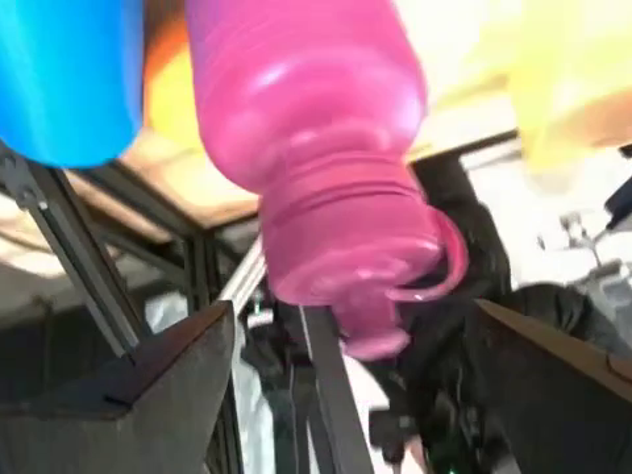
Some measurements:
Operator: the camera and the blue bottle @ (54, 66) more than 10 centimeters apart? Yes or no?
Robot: yes
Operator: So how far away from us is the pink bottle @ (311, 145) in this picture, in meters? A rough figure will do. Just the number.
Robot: 0.11
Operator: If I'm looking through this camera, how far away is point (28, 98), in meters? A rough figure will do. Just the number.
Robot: 0.17
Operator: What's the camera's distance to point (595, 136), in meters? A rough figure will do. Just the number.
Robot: 0.33
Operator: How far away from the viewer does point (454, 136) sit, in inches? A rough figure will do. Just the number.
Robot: 15
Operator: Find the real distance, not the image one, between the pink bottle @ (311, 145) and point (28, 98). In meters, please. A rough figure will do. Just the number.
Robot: 0.14
